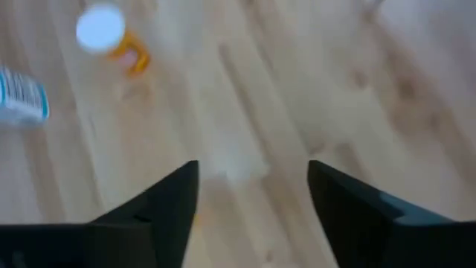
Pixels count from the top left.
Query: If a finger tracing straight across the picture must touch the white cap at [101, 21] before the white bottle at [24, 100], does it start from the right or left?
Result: right
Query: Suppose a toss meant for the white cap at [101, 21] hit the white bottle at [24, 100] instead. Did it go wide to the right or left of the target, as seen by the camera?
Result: left
